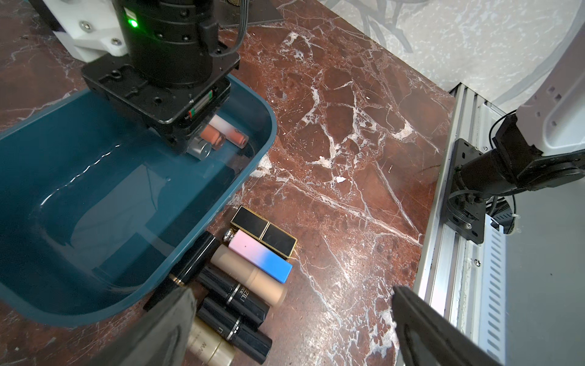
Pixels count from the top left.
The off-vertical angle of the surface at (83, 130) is 5°.
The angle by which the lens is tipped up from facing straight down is 30°.
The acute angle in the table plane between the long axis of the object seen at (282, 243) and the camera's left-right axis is 28°.
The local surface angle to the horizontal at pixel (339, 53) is 0°.
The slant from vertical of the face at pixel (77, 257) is 89°.
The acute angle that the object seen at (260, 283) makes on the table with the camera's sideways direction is 30°.
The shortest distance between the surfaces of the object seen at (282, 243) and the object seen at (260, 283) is 22 mm.
